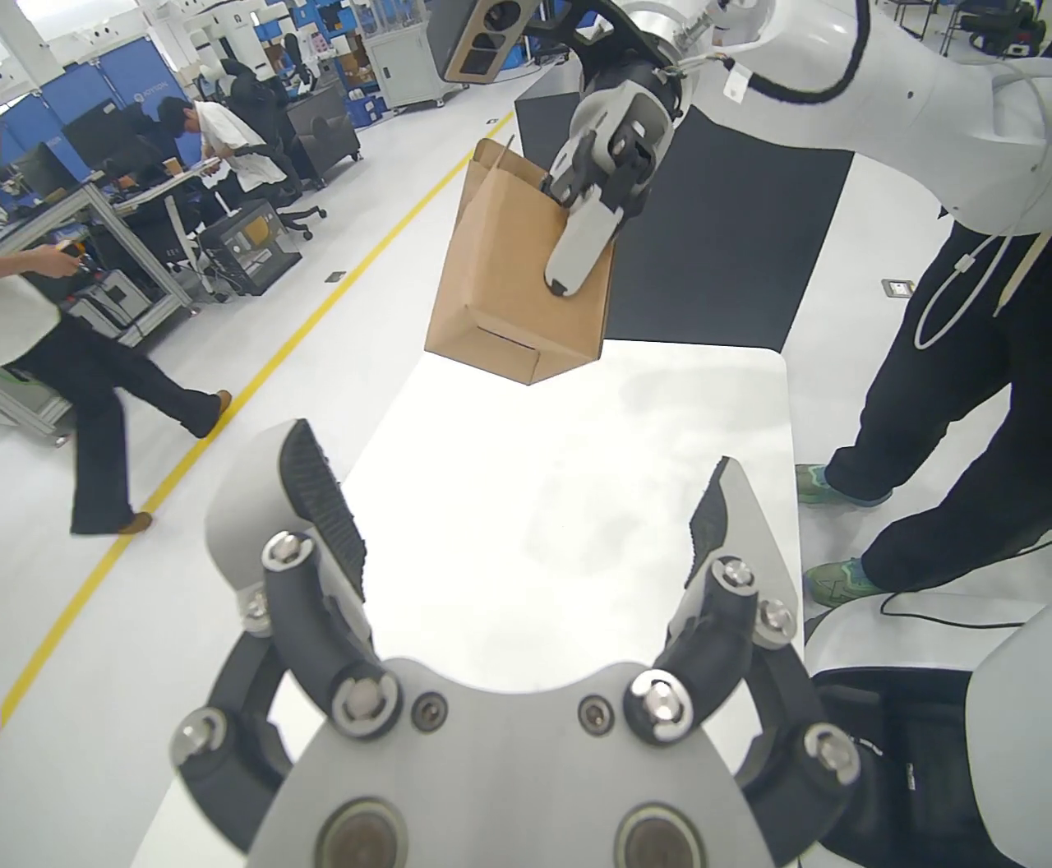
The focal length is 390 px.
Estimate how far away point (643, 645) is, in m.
0.391
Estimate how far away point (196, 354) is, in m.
2.253
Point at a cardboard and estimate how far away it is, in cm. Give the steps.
Location: (498, 317)
Endpoints: (505, 376), (549, 197)
Size in pixels = sqrt((549 - 505)^2 + (376 - 197)^2) = 184 px
Physical size ≈ 10.2 cm
Depth = focal length * physical size / size in pixels = 390 * 10.2 / 184 = 21.6 cm
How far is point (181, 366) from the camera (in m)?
2.215
